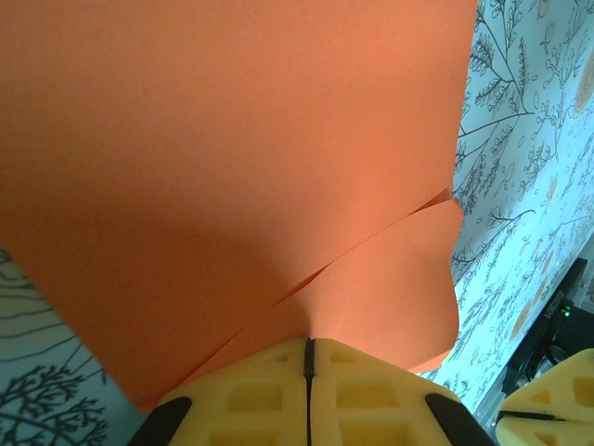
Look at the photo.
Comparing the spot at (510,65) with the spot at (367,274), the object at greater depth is the spot at (510,65).
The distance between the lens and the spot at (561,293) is 40.7 centimeters.
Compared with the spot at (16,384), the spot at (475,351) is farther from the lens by 18.4 centimeters.
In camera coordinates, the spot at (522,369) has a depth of 37.6 centimeters.
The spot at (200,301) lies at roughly 6.7 centimeters from the camera.
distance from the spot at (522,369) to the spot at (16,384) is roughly 44.6 centimeters
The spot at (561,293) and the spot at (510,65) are 38.6 centimeters apart.
